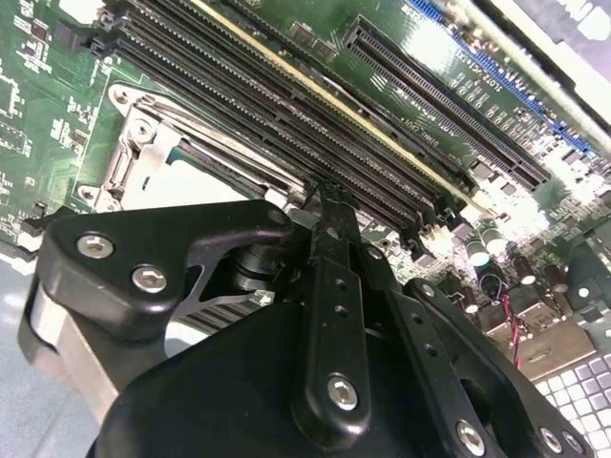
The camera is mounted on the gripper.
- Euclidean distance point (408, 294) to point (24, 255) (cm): 17.9
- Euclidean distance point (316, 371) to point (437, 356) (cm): 3.1
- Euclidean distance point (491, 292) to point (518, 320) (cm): 2.4
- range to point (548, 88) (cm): 6.1
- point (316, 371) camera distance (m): 0.064
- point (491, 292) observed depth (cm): 16.7
